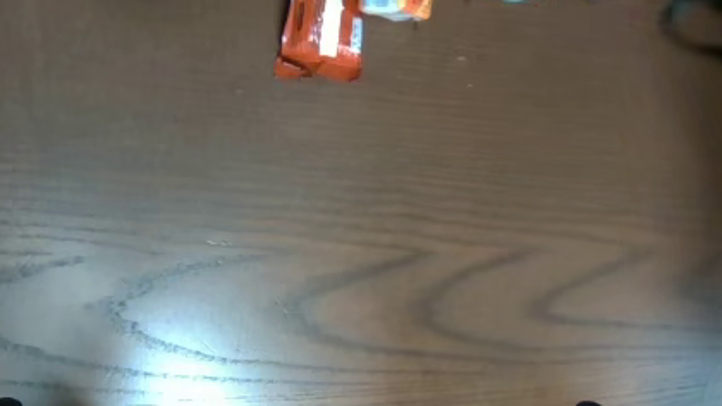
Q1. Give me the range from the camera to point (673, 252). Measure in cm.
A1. 47.1 cm

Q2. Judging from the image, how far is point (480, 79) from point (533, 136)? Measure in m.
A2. 0.058 m

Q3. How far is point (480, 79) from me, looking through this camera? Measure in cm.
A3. 38.3 cm

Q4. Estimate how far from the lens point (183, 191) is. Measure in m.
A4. 0.326 m

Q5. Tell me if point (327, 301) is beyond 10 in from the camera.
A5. yep

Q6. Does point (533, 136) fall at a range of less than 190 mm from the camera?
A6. nope

